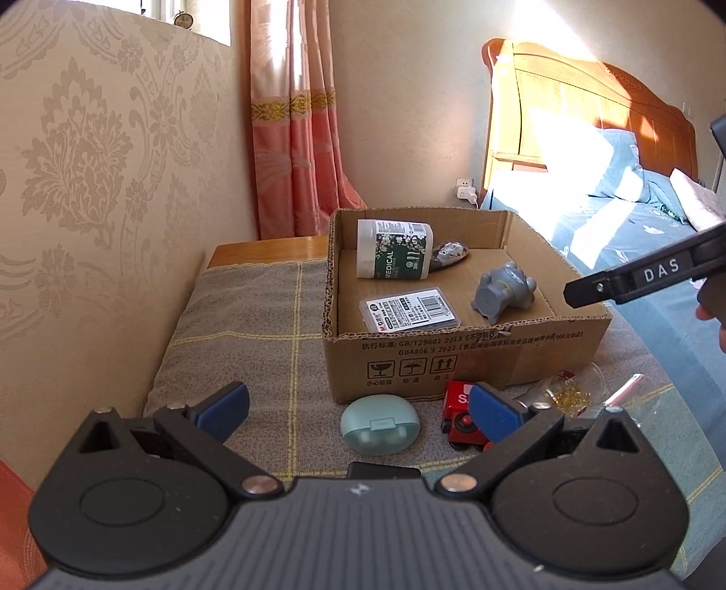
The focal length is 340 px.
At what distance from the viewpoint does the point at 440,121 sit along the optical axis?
1303 mm

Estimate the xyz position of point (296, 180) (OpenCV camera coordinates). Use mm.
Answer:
(-167, -334, 861)

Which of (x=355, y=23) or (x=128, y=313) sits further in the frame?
(x=355, y=23)

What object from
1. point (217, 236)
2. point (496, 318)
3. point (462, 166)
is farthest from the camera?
point (462, 166)

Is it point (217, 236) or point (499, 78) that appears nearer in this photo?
point (217, 236)

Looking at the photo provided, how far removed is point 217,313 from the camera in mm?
358

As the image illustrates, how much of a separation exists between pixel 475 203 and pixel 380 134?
0.539 m

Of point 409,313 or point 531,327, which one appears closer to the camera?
point 531,327

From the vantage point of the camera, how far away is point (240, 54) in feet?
2.065

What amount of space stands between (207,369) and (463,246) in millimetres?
352

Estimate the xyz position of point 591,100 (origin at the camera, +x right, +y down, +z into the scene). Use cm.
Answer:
(112.2, -98.1, 110.7)

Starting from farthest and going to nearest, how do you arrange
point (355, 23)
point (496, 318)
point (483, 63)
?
point (483, 63) → point (355, 23) → point (496, 318)

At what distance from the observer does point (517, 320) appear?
0.329m

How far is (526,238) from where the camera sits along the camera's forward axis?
1.306 ft

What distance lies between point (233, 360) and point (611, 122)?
6.248ft

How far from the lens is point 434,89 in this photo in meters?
1.208

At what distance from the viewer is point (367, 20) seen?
100.2 centimetres

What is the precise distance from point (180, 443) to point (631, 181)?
180.3cm

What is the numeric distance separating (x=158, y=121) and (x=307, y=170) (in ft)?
1.894

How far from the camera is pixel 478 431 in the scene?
22.0cm

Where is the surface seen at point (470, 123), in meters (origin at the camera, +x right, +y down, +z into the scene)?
(0.510, -0.821, 1.312)

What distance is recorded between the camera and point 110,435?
0.070 metres

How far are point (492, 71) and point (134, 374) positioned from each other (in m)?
1.518
